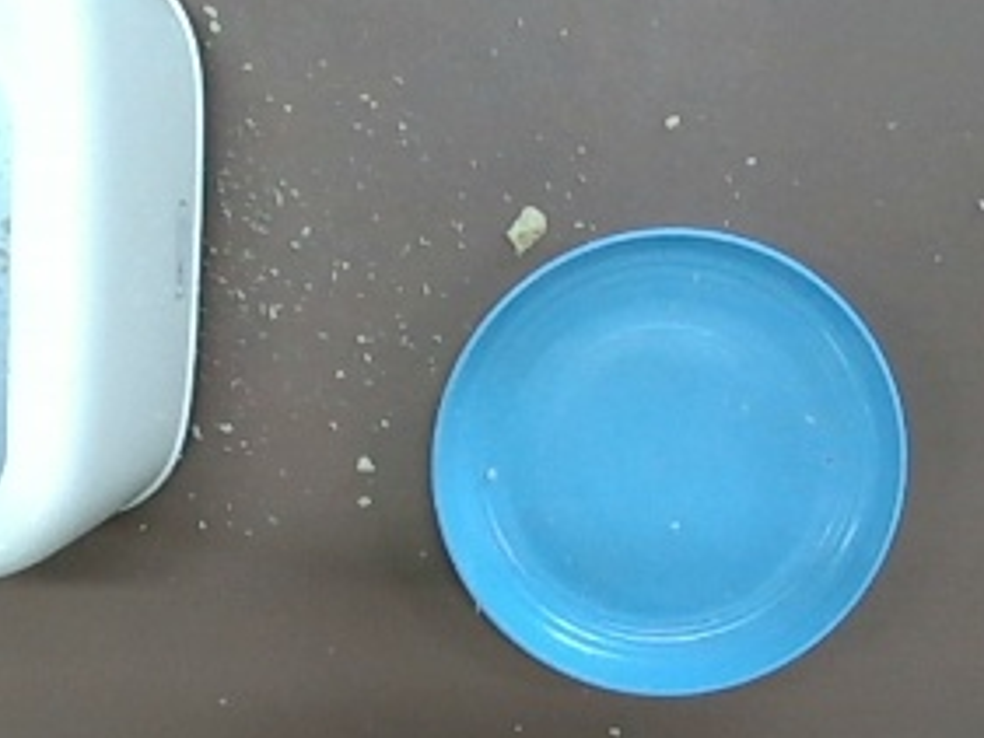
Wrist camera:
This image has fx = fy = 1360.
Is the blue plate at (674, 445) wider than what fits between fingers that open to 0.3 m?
no
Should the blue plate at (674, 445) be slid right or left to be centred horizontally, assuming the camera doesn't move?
left
